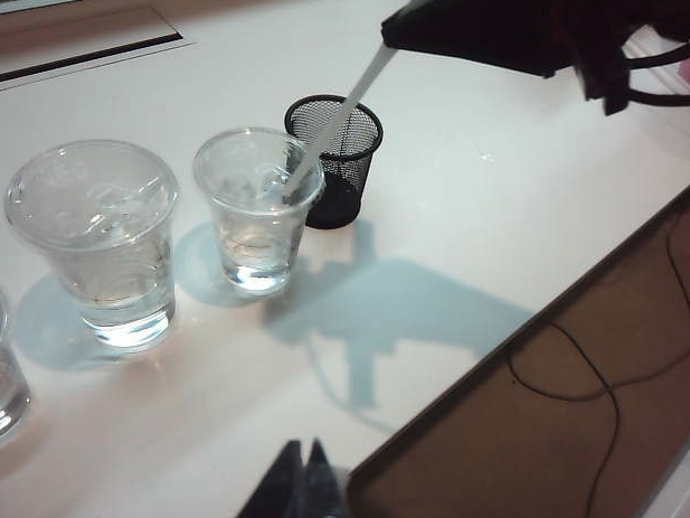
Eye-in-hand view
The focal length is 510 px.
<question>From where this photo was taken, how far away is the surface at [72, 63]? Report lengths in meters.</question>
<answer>0.616 m.</answer>
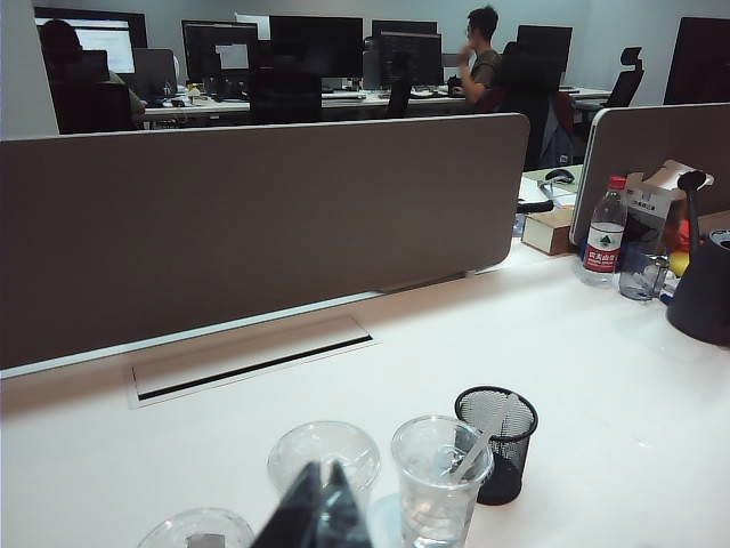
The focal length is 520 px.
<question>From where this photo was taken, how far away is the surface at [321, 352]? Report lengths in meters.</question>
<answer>0.852 m.</answer>
